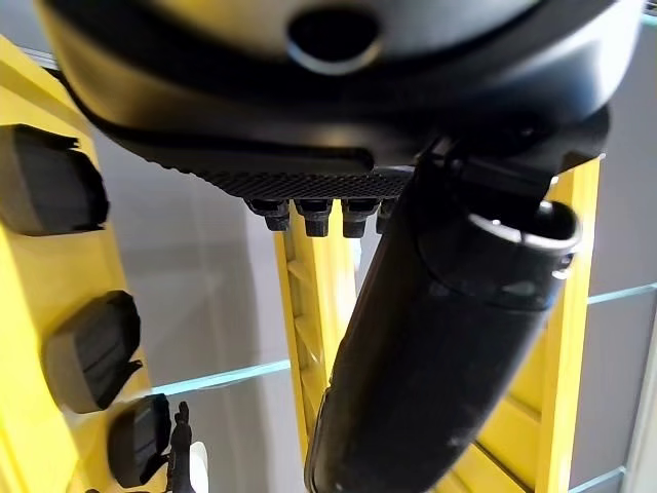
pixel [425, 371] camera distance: 0.07m
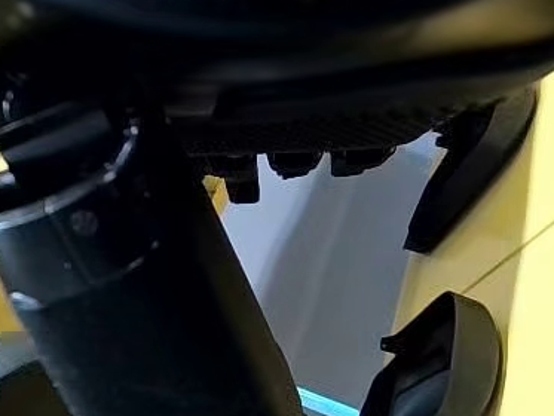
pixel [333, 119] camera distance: 0.07m
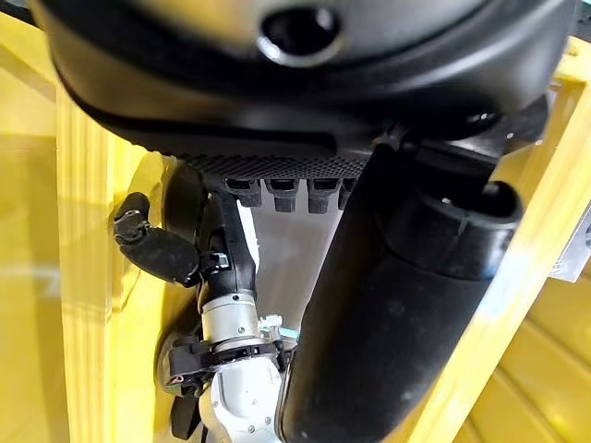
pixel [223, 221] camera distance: 0.29m
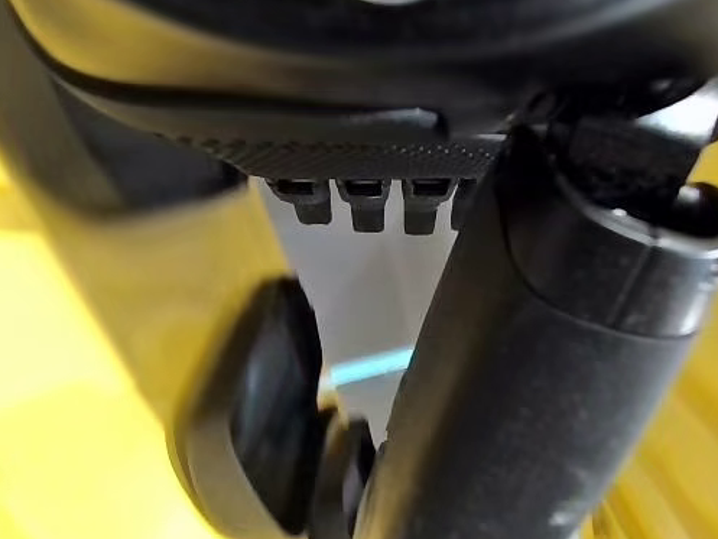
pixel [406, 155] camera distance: 0.07m
